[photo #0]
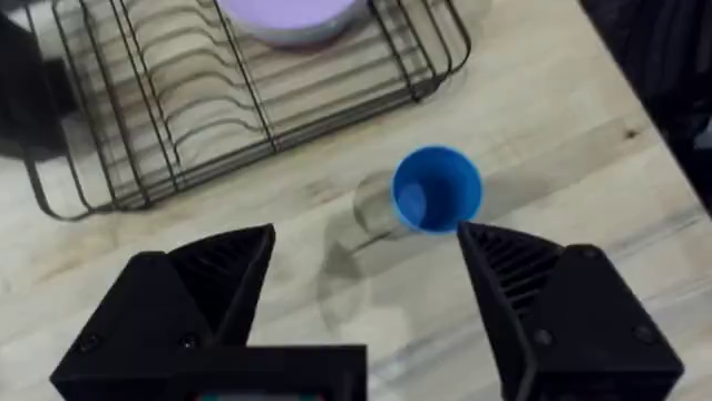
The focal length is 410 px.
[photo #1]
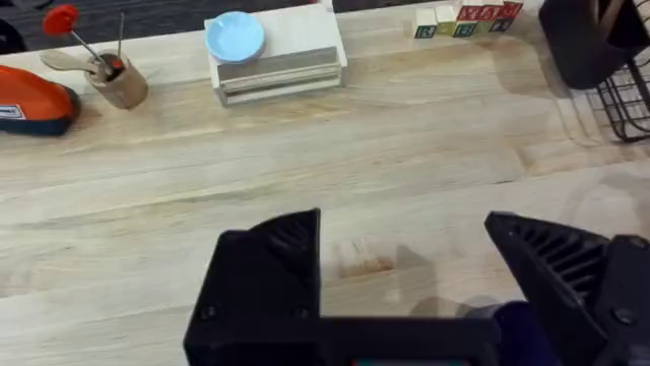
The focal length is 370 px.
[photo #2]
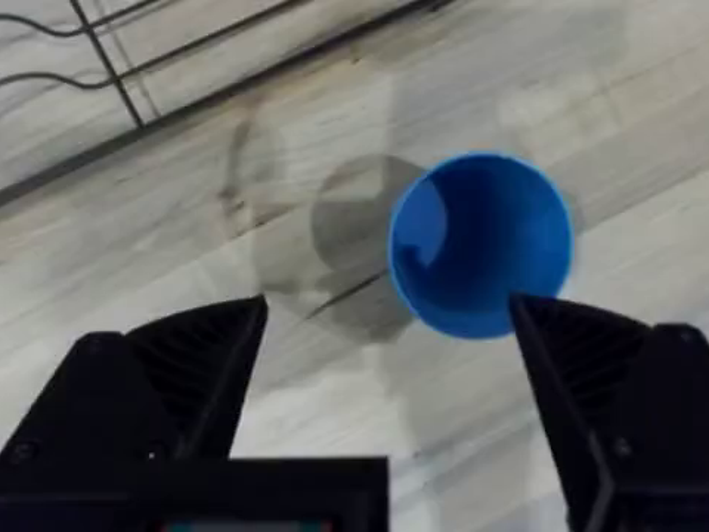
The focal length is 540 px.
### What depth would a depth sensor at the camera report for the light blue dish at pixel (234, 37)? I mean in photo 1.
50.0 centimetres

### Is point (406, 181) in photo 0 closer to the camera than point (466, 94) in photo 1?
yes

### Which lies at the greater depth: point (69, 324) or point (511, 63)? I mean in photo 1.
point (511, 63)

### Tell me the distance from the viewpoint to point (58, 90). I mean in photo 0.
41.9 centimetres

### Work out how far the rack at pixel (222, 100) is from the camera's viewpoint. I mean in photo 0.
45.5 centimetres

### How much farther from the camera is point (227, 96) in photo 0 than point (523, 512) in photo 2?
10.6 centimetres

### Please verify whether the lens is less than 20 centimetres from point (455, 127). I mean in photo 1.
no

